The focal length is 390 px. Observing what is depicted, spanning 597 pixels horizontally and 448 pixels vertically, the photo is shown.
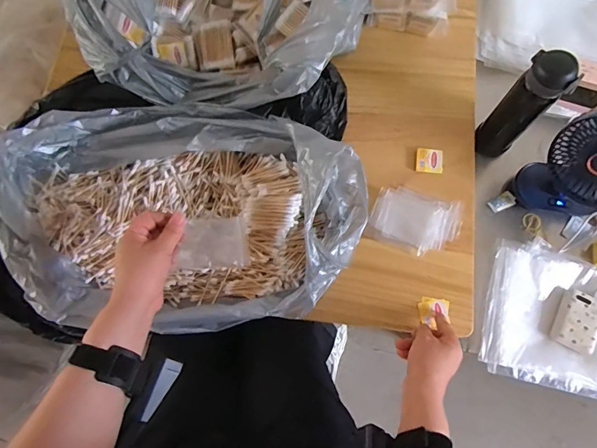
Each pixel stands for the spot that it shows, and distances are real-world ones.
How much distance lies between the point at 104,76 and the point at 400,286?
59.2 centimetres

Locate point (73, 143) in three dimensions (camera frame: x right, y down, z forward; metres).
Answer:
(-0.345, -0.122, 0.626)

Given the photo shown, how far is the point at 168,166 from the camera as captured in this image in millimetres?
634

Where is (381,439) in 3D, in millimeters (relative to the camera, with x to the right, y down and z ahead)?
(99, 256, 453)

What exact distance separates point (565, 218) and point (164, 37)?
2.556 feet

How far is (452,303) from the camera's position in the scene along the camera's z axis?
59.6 centimetres

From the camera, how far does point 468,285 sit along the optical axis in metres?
0.599

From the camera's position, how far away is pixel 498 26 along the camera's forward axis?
75.8 cm

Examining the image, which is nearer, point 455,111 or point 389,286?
point 389,286

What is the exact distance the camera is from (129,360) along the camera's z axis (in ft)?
1.332

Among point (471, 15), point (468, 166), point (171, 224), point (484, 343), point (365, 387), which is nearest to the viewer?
point (171, 224)

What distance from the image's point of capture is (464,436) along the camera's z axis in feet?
3.169

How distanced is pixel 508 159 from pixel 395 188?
0.844 feet

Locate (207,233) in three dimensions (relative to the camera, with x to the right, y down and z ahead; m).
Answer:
(-0.140, 0.016, 0.620)

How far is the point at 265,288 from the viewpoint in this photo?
0.579 metres

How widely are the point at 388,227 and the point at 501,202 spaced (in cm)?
23.4

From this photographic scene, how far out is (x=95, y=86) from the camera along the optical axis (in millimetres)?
712

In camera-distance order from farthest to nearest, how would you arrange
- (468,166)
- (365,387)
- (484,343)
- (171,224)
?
(365,387), (468,166), (484,343), (171,224)

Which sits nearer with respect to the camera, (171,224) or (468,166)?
(171,224)

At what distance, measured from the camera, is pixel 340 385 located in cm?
105.3

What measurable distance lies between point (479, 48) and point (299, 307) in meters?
0.610

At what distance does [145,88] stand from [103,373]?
47.0cm
